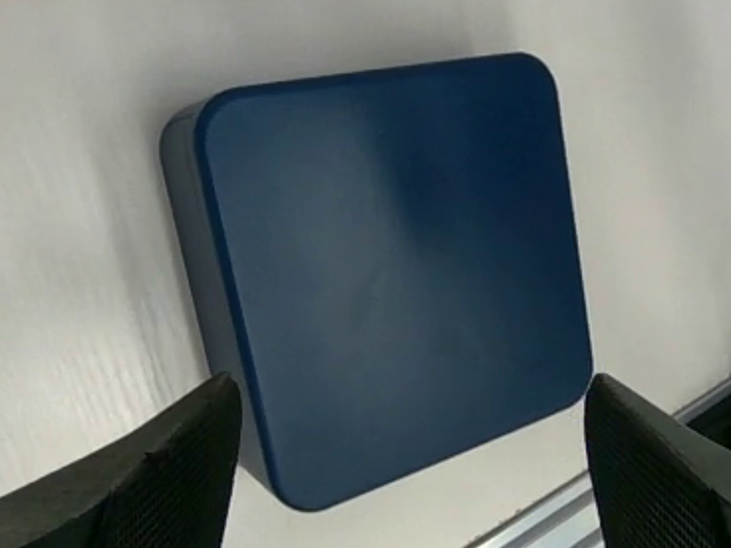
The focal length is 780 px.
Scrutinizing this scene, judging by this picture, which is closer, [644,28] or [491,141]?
[491,141]

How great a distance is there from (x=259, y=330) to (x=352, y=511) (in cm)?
14.9

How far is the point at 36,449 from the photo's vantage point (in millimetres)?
348

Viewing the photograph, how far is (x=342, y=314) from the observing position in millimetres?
335

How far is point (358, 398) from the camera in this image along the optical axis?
34.1 centimetres

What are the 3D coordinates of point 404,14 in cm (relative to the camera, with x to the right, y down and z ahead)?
(2.1, -13.6, 41.3)

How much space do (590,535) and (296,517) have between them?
0.211 metres

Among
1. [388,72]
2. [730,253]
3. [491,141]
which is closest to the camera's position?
[388,72]

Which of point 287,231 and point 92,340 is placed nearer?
point 287,231

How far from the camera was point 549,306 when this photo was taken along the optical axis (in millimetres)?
386

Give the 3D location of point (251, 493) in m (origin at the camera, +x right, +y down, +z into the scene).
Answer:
(-0.057, 0.110, 0.393)

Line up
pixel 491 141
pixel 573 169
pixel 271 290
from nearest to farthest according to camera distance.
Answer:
pixel 271 290, pixel 491 141, pixel 573 169

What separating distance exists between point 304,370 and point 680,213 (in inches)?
12.38

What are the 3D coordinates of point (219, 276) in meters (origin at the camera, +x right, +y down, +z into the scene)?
(-0.058, 0.001, 0.318)

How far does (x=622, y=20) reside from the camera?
482 mm

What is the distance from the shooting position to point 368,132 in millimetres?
335

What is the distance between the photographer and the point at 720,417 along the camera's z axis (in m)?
0.537

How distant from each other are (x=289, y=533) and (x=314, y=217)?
0.176m

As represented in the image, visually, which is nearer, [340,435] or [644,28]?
[340,435]

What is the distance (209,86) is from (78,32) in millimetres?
59

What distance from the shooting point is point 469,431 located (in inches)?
14.49

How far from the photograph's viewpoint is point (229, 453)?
138 mm

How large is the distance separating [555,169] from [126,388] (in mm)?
228
